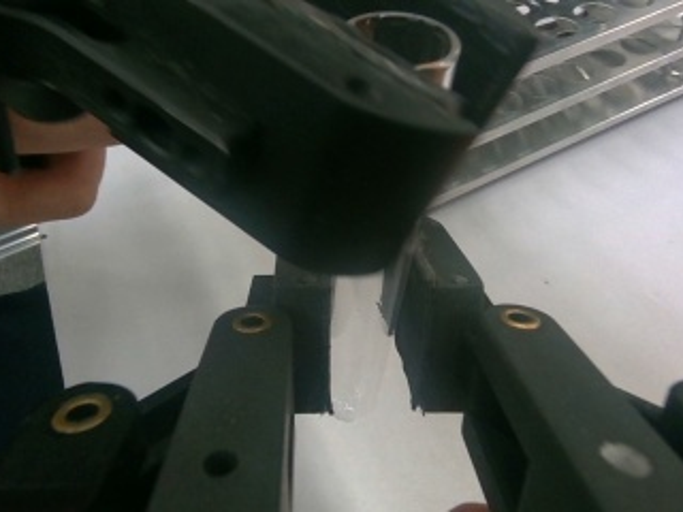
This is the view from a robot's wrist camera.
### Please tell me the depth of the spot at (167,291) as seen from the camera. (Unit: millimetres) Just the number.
227

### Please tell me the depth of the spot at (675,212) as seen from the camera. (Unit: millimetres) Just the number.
238

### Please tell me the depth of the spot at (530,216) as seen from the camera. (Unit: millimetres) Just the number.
242

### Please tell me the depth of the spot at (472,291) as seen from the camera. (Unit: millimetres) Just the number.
77

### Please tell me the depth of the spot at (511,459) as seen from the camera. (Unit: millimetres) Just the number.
66

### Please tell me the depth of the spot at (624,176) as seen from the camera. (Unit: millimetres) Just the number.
256

